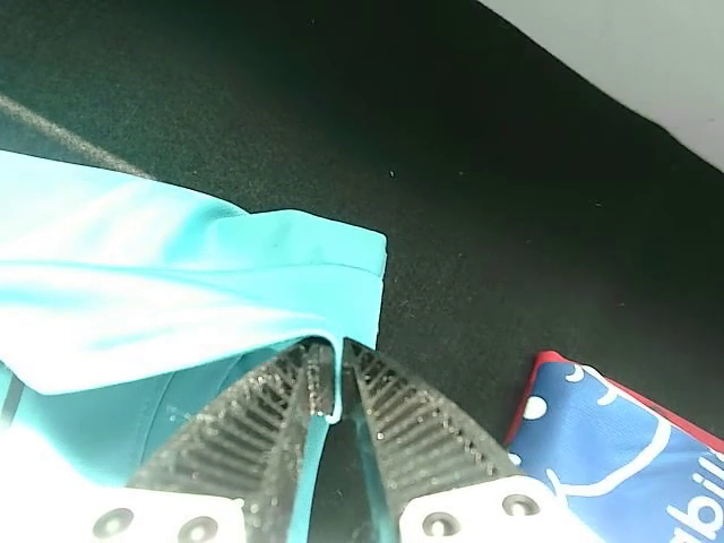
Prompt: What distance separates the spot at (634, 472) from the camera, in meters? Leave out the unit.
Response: 0.198

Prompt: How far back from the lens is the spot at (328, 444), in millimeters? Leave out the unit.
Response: 217

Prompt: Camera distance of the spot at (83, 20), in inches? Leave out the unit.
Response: 9.1

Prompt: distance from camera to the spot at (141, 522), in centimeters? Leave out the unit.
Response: 7.2

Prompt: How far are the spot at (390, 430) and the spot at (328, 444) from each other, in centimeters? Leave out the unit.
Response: 13.1

